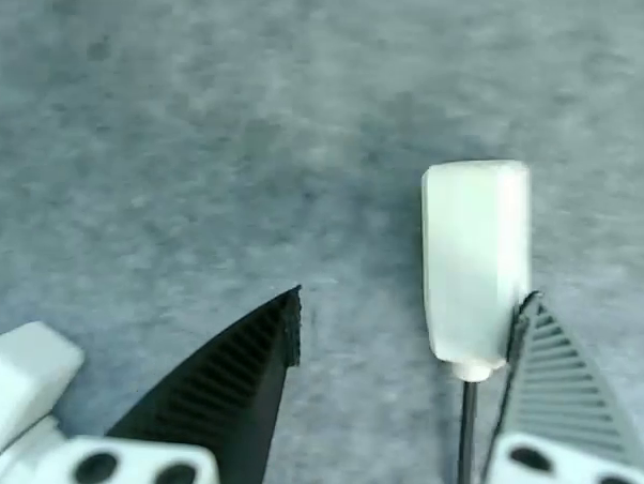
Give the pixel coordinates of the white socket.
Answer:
(476, 259)

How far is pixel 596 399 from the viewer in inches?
3.44

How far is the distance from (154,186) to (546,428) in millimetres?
115

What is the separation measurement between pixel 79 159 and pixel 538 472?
137 mm

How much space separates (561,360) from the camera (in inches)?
3.86

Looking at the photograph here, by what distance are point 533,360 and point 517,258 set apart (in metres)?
0.030

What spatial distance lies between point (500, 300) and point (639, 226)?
1.93 inches

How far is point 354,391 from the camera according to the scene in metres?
0.144

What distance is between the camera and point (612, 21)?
0.127 metres

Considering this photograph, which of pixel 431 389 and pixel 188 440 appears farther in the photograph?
pixel 431 389

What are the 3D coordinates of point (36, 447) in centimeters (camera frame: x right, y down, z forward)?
(-8.4, 6.1, 14.4)

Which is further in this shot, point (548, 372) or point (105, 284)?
point (105, 284)

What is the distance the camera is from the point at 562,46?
0.129m

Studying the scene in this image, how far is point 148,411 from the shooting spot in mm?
86

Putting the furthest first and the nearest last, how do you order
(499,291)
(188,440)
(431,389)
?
(431,389) → (499,291) → (188,440)

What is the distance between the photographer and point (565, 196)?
0.439 ft

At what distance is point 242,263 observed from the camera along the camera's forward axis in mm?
142

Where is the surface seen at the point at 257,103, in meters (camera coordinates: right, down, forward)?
(-0.018, -0.039, 0.136)
